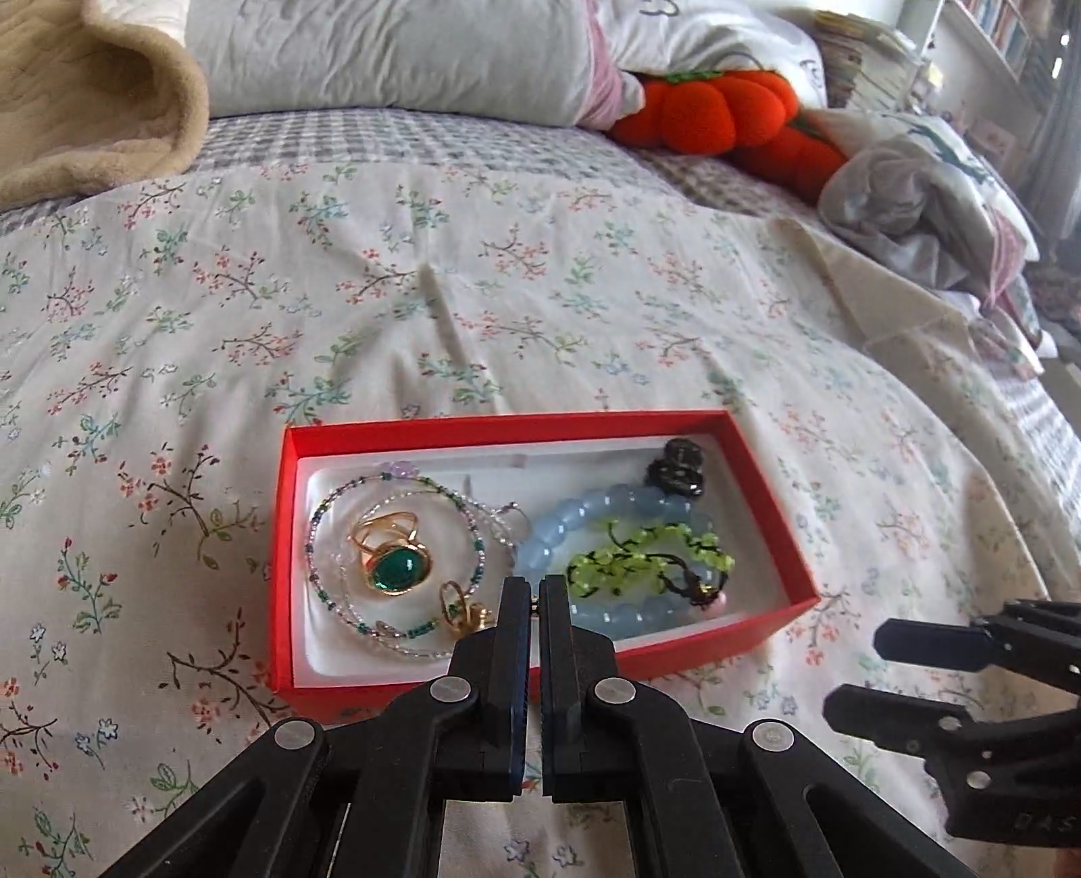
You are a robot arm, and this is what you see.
- how wide the black clip is?
- 0.9 inches
- closest to cam between the red box and the black clip?
- the red box
- Depth of the orange pumpkin plush from the viewer?
- 23.8 inches
